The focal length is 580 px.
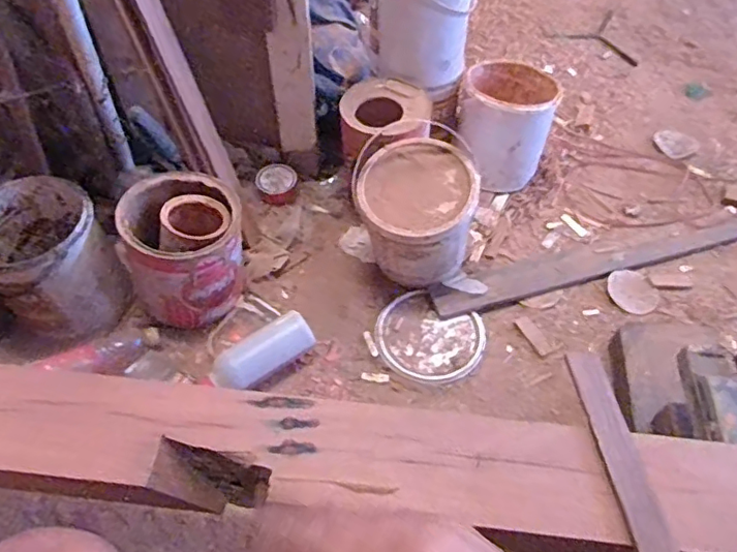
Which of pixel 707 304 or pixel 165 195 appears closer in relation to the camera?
pixel 165 195

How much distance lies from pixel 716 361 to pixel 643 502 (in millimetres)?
265

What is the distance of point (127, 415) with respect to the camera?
23.26 inches

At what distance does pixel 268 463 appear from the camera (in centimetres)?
56.0

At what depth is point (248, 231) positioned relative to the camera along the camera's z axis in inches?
43.45

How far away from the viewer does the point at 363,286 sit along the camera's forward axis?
1.046 metres

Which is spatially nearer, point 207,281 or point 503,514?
point 503,514

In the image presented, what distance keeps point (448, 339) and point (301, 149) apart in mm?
479

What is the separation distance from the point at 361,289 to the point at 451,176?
0.266 meters

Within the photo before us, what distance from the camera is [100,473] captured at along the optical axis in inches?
22.28

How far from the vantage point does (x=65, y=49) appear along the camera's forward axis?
0.871 metres

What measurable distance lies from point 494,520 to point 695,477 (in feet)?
0.635

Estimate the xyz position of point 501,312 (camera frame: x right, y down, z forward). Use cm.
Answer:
(23.1, 6.3, 100.3)

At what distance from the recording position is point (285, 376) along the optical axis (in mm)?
943

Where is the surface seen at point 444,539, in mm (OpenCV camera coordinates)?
(46, 159, 354)

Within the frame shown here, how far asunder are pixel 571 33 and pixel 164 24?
1.105 m

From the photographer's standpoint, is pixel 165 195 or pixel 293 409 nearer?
pixel 293 409

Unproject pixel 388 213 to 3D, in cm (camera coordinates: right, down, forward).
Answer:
(3.1, -9.7, 90.3)

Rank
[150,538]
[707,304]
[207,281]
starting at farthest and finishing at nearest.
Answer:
[707,304] → [207,281] → [150,538]

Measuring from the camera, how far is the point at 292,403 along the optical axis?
23.58 inches

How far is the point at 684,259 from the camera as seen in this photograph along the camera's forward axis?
3.500ft

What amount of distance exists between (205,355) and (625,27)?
1.382 metres

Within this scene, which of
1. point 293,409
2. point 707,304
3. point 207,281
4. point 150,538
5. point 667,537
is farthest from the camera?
point 707,304
